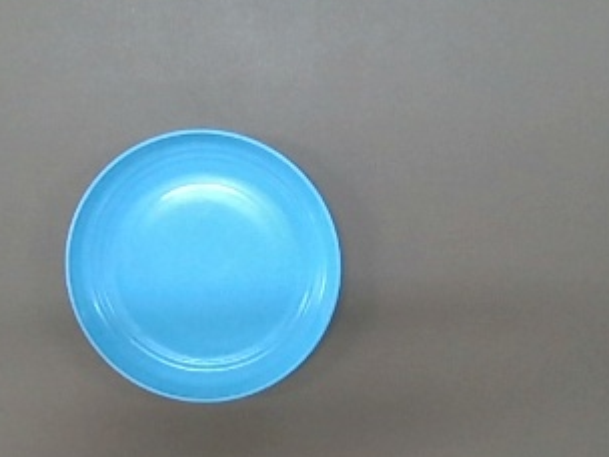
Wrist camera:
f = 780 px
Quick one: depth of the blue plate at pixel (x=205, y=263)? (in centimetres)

about 57.1 cm

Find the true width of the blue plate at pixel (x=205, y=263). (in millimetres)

about 197 mm

